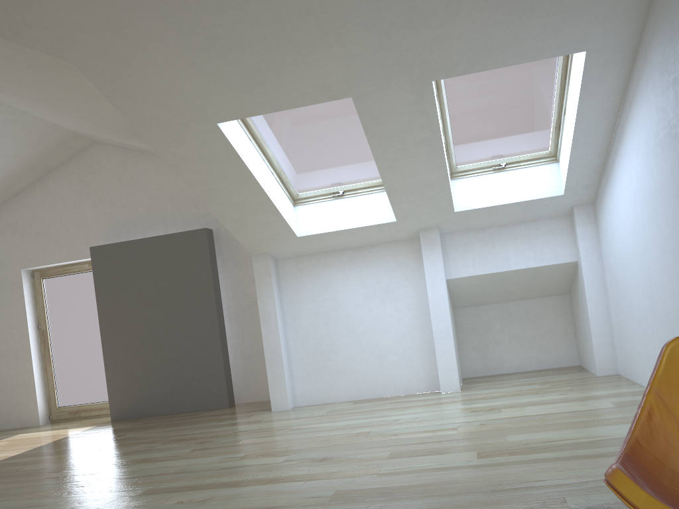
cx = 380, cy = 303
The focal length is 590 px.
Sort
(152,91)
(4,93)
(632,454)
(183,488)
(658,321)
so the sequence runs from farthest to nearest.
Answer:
(4,93) > (658,321) > (152,91) > (183,488) > (632,454)

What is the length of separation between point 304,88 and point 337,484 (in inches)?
106

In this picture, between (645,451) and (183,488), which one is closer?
(645,451)

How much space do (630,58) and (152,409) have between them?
6438 millimetres

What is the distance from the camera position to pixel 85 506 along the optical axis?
350cm

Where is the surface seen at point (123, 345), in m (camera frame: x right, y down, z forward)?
(-3.26, 0.54, 7.46)

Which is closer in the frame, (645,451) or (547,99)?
(645,451)

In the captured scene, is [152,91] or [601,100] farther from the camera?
[601,100]

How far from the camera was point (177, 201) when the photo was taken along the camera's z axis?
7.67 meters

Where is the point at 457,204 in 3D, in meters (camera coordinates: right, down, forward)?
(0.76, -0.98, 5.85)

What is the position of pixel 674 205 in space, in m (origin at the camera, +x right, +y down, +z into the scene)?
(1.87, -0.62, 3.74)

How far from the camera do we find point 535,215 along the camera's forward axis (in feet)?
19.8

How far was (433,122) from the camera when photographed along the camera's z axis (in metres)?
4.58

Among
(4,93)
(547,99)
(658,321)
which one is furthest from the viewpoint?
(4,93)

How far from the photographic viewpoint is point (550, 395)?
16.7 feet

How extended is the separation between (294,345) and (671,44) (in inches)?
179

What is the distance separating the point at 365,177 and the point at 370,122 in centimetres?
134

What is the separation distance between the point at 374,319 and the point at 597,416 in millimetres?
2865

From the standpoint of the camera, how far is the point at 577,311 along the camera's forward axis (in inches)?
257

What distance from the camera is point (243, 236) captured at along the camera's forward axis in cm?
603

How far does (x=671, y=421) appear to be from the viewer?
64.4 inches

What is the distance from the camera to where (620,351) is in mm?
5623

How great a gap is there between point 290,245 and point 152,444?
239 cm
